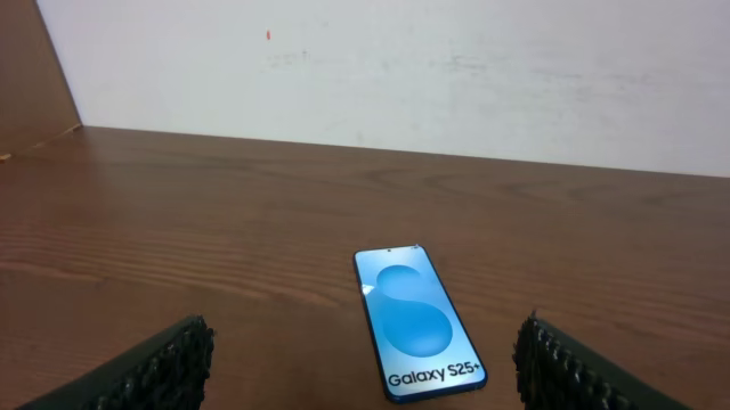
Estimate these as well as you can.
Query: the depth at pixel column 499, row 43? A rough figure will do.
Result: Roughly 53 centimeters.
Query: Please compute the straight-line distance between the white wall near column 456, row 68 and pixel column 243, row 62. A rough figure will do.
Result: They're about 33 centimeters apart.
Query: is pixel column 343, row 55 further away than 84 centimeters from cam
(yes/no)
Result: No
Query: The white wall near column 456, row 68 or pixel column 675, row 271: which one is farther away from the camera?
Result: That's the white wall near column 456, row 68.
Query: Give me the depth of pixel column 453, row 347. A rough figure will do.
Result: It's about 28 centimeters away.
